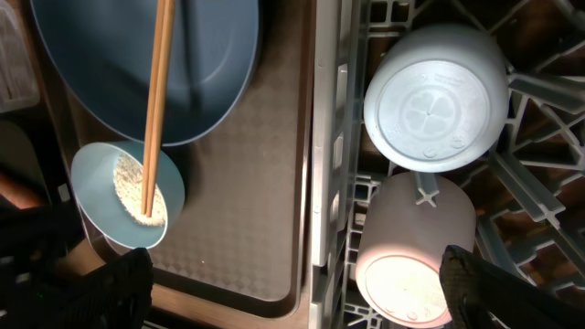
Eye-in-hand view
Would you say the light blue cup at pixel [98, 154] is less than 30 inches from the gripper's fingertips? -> yes
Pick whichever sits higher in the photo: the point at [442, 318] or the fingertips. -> the fingertips
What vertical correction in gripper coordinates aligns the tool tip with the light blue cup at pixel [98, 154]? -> 1.8 inches down
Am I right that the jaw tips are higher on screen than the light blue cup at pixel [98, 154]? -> no
